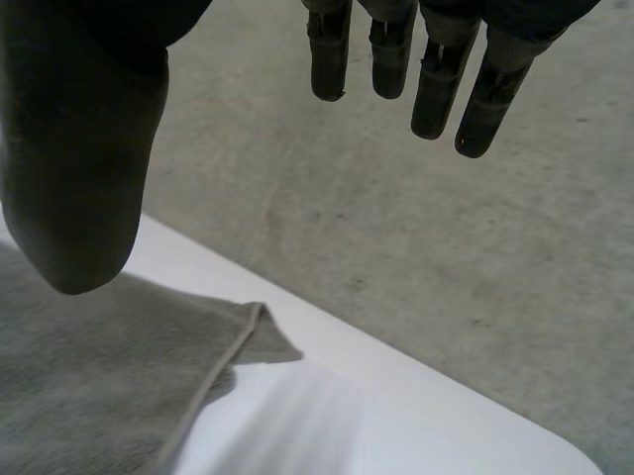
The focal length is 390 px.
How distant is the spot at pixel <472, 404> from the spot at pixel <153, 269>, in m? Approximately 0.531 m.
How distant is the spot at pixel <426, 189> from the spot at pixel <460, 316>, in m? Approximately 0.215 m.
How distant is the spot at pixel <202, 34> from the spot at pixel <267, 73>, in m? Approximately 0.150 m.
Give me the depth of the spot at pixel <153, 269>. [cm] Approximately 58.8 cm.
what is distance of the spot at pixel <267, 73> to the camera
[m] Approximately 0.677 m.
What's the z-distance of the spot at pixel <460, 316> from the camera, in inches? Approximately 25.1 in.
